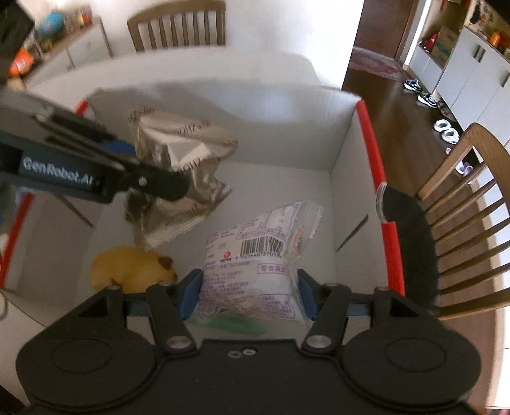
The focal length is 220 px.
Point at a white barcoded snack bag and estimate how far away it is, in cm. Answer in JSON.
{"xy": [255, 261], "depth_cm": 10.5}
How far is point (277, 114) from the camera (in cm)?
19.4
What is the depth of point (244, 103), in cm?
18.7
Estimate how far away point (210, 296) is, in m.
0.112
